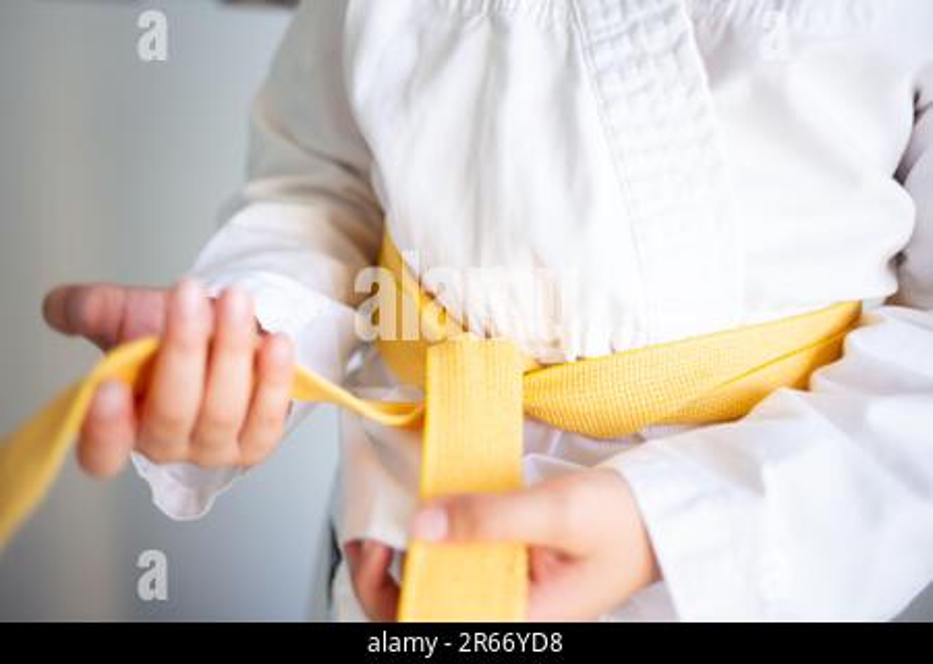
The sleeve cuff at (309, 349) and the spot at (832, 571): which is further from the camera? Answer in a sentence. From the camera's viewpoint, the farther of the sleeve cuff at (309, 349) and the spot at (832, 571) is the sleeve cuff at (309, 349).
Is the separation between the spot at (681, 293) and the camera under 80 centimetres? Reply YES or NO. YES
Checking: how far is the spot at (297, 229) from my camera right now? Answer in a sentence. Seen from the camera, the spot at (297, 229) lies at a depth of 53.1 centimetres.
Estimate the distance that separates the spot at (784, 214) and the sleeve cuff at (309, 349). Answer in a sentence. In the real scene, the spot at (784, 214) and the sleeve cuff at (309, 349) are separated by 18.7 centimetres, point to point.
